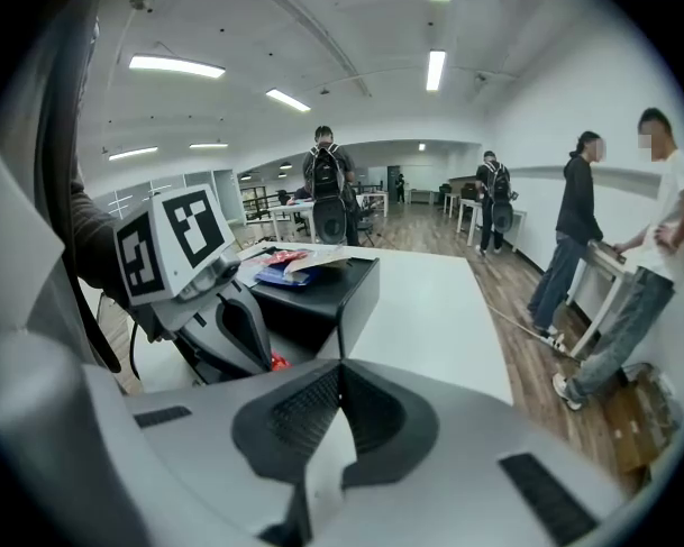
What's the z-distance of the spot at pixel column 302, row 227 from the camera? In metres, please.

That's 3.685 m.

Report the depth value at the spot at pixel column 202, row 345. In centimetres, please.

It's about 10.9 cm away.

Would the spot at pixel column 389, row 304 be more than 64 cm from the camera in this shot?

nope

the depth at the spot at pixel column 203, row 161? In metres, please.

Close to 3.754 m.

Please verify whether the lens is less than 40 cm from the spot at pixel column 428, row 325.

yep

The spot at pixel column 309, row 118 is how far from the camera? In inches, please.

The camera is 136.1 in from the spot at pixel column 309, row 118.

